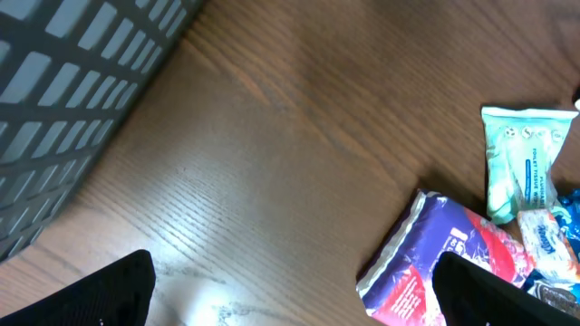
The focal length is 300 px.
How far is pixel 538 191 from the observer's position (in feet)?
0.947

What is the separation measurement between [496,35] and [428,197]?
19.1cm

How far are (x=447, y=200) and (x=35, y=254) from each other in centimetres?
40.9

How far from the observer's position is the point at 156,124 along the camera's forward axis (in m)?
0.293

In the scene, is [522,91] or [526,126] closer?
[526,126]

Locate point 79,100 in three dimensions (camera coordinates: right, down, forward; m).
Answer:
(-0.138, -0.041, 0.189)

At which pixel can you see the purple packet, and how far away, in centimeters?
[433, 237], 26.8 centimeters

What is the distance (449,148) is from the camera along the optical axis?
31.7 cm

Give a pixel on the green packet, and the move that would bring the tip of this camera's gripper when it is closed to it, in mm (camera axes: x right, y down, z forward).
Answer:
(521, 172), offset (231, -25, 197)

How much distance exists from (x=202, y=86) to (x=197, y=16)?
67 mm

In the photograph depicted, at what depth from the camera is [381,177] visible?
1.034 ft

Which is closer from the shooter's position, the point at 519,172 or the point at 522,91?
the point at 519,172

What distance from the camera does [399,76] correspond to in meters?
0.306

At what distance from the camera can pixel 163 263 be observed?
306 millimetres

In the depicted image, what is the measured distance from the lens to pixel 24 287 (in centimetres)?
29.8

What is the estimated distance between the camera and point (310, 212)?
31.3cm

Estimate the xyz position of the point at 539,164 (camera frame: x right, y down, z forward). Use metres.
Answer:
(0.245, 0.001, 0.289)

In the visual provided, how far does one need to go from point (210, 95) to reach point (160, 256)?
17.5 cm

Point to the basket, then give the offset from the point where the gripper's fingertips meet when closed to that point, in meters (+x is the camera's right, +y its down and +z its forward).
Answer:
(73, 82), offset (-0.128, -0.082, 0.077)
